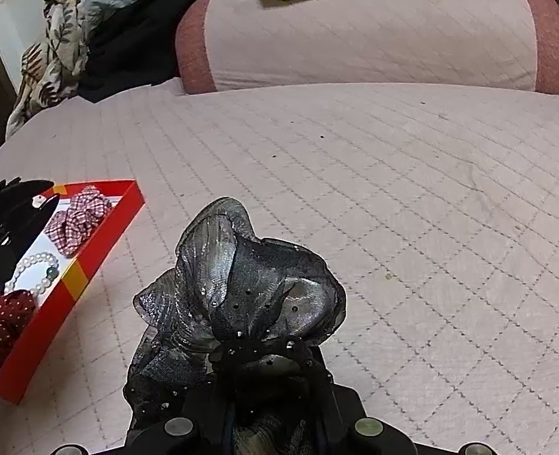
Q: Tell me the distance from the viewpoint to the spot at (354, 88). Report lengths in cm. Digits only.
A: 54.4
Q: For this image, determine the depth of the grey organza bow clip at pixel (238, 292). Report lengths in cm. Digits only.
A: 10.3
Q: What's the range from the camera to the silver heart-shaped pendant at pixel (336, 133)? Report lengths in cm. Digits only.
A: not in this picture
